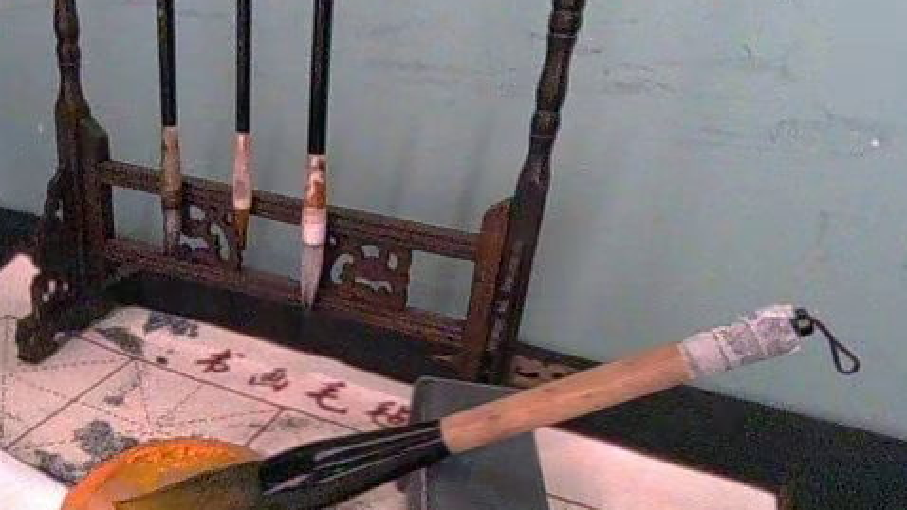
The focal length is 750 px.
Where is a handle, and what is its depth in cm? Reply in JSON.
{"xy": [759, 338], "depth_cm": 21.7}
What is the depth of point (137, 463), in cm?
32.8
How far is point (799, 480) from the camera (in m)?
0.372
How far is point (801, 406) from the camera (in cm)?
43.0
